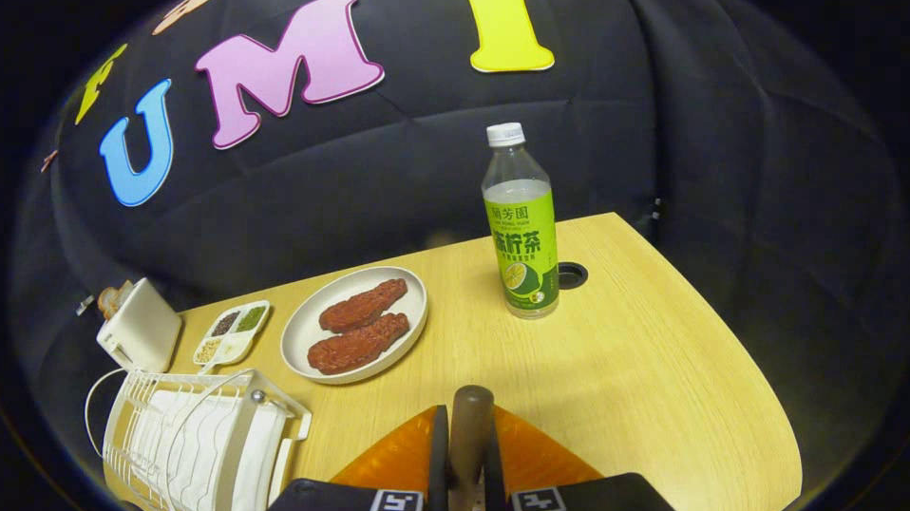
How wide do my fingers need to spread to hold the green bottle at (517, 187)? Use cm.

5.7 centimetres

